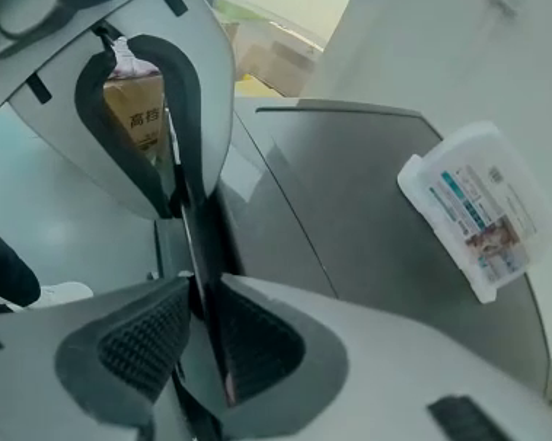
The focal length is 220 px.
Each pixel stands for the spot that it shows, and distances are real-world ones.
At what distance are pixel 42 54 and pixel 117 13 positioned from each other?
0.107 feet

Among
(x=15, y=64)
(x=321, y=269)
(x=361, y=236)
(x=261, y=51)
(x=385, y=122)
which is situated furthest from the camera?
(x=261, y=51)

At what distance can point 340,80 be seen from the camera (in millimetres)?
652

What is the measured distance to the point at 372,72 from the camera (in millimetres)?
586

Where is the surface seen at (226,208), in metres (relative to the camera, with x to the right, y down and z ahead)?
(-0.028, -0.006, 0.123)

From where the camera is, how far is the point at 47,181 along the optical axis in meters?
0.711

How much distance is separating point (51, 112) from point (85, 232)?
104.2 cm

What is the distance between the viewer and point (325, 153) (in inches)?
7.35

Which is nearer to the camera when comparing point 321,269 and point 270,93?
point 321,269

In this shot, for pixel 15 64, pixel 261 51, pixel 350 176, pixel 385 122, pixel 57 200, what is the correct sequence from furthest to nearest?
pixel 261 51, pixel 57 200, pixel 385 122, pixel 350 176, pixel 15 64

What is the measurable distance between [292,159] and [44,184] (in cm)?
128.3

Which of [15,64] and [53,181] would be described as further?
[53,181]

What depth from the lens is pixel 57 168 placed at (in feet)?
2.462

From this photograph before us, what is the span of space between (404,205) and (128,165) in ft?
0.725

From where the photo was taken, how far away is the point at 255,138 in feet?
0.518

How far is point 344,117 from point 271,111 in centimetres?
10.0

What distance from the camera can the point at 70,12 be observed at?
0.030m

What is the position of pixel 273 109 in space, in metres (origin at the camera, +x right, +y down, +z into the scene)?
(0.001, -0.101, 0.189)

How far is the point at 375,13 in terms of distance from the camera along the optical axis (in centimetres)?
46.4

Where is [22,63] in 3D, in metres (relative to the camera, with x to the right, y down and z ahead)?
(-0.086, -0.052, 0.029)

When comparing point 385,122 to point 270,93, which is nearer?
point 385,122

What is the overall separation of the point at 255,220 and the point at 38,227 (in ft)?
3.842

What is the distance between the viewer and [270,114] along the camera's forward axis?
0.595 feet
